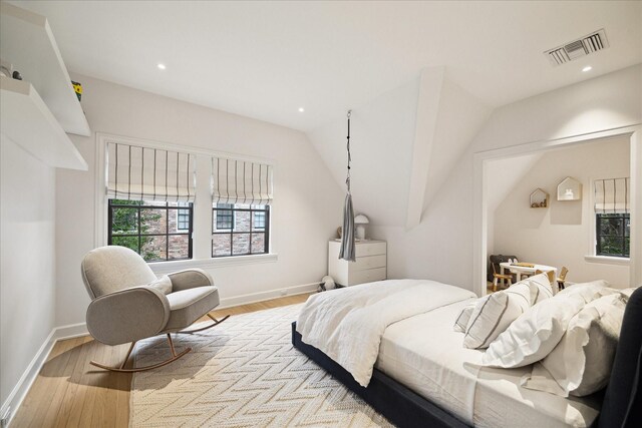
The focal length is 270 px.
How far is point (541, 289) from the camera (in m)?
1.729
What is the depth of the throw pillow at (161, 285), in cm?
267.4
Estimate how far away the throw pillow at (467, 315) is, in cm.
168.8
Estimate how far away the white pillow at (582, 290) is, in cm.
158.5
